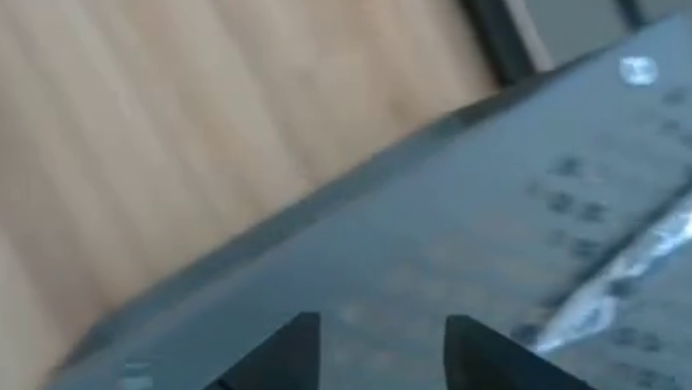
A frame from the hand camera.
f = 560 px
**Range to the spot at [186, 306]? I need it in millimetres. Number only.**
134

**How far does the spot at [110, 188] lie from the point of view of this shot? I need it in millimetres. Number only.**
271

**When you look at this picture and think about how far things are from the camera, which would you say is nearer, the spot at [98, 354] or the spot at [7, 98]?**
spot at [98, 354]

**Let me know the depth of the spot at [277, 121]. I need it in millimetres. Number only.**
298

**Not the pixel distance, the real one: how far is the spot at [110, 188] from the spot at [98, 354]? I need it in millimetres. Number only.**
159

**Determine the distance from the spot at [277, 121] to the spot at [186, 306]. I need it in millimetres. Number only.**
177

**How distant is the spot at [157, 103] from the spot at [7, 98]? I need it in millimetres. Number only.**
67

